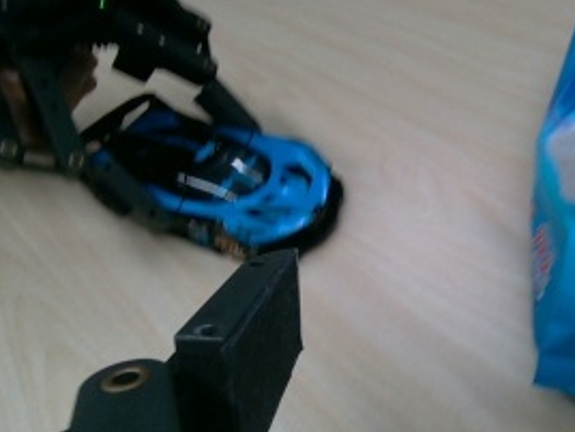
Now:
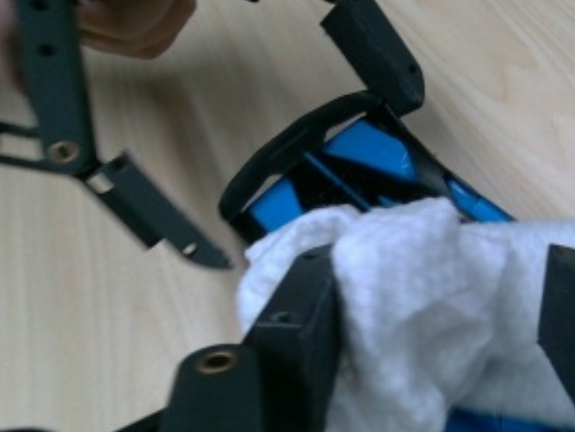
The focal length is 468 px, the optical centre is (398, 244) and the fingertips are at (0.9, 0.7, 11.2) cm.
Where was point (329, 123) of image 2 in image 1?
[124, 106]
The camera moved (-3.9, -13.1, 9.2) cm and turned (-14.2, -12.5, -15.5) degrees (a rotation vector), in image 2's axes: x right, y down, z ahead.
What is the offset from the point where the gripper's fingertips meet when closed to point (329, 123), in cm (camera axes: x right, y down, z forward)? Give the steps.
Match in image 1: (124, 106)
Lens distortion: small
With the camera's turn undone = (124, 106) rotated by (14.2, 12.5, 15.5) degrees = (284, -72)
Shift in y = -72 − 123 = -195 px
Pixels from centre = -72 − 244 = -316 px
Depth = (focal length × move down − pixels from centre × move ahead) / shift = (468 × (-13.1) − (-316) × 9.2) / (-195) = (-6130.8 − (-2907.2)) / (-195) = -3223.6 / (-195) = 16.5 cm
Right of the camera = (x − centre x) × depth / focal length = (329 − 398) × 16.5 / 468 = -2.4 cm
Down from the camera = (y − centre y) × depth / focal length = (123 − 244) × 16.5 / 468 = -4.3 cm
Offset = (right, down, depth) − fingertips = (-2.4, -4.3, 16.5) − (0.9, 0.7, 11.2) = (-3.3, -5.0, 5.3) cm
Is that point where the fingertips would close? no
